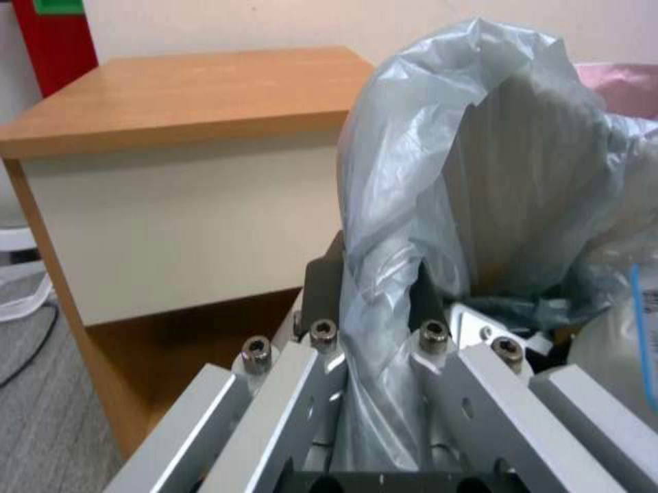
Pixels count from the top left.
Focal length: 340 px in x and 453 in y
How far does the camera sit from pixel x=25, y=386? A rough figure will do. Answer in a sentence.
Looking through the camera, pixel x=25, y=386 is about 64 centimetres away.
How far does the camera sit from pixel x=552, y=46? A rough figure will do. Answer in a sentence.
Looking through the camera, pixel x=552, y=46 is about 12 centimetres away.
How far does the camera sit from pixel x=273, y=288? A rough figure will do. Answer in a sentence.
Looking through the camera, pixel x=273, y=288 is about 40 centimetres away.
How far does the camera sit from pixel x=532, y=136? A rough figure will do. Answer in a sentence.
Looking through the camera, pixel x=532, y=136 is about 13 centimetres away.
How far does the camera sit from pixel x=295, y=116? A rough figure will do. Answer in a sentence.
Looking through the camera, pixel x=295, y=116 is about 31 centimetres away.
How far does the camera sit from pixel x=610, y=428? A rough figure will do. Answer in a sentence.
Looking through the camera, pixel x=610, y=428 is about 7 centimetres away.
